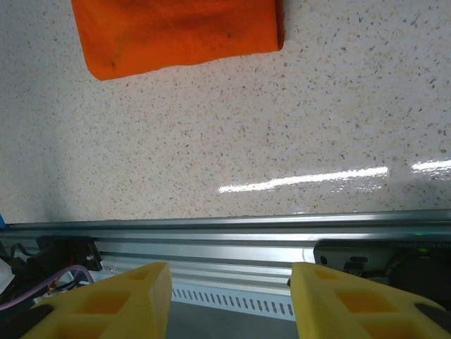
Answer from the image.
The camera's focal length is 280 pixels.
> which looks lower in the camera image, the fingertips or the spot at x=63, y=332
the spot at x=63, y=332
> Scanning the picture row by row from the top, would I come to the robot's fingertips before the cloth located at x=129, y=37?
nope
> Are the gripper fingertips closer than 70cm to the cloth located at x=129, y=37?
yep
